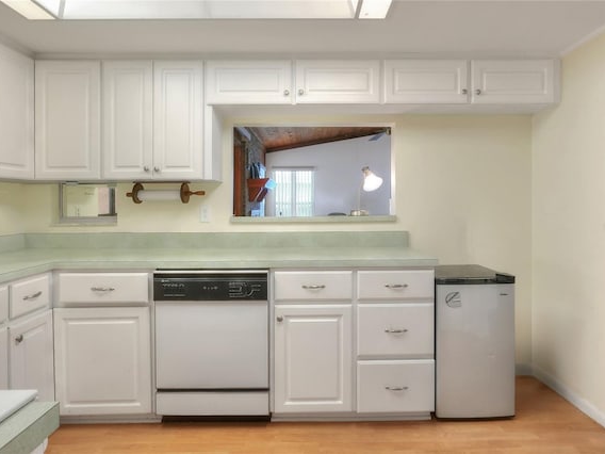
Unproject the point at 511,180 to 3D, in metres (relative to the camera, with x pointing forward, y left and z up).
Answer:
(2.98, -1.43, 0.32)

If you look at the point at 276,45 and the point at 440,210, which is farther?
the point at 440,210

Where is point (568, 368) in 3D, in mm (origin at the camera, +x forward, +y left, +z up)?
(2625, -1602, -851)

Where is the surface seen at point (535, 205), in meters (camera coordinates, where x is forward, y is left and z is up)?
(2.96, -1.58, 0.15)

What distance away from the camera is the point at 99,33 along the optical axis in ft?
7.56

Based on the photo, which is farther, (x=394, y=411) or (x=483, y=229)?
(x=483, y=229)

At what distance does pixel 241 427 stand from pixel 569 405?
191cm

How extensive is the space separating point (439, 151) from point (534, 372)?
165 cm

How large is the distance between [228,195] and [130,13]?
48.2 inches

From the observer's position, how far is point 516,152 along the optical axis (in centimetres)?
297

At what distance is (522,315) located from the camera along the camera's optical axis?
3023 millimetres

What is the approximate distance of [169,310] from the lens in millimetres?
2292

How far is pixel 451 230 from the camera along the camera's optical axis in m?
2.98

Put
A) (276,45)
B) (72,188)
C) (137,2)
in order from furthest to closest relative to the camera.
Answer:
1. (72,188)
2. (276,45)
3. (137,2)

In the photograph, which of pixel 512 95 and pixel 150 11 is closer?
pixel 150 11

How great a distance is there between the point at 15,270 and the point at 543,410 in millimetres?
2885

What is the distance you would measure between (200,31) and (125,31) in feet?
1.30

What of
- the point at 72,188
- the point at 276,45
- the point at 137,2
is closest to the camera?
the point at 137,2

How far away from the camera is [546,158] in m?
2.82

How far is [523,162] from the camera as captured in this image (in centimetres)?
298

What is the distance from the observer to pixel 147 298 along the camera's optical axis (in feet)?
7.53

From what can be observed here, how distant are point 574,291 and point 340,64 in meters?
1.92

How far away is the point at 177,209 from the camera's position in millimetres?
2922
